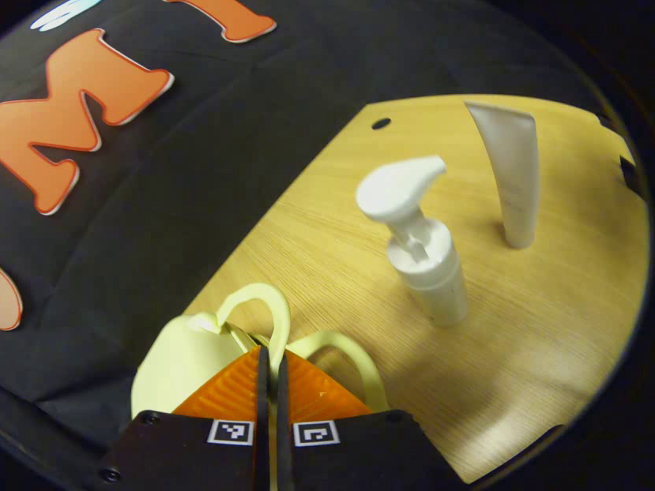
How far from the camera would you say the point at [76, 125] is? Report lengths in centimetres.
Approximately 23.8 cm.

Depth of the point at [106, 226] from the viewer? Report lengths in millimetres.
Somewhere near 374 mm.

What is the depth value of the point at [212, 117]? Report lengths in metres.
Approximately 0.417 m.

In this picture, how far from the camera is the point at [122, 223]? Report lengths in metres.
The camera is 0.393 m from the point at [122, 223].

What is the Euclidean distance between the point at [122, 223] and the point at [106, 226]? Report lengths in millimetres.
Somewhere around 39 mm.

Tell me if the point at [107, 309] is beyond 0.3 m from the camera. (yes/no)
yes

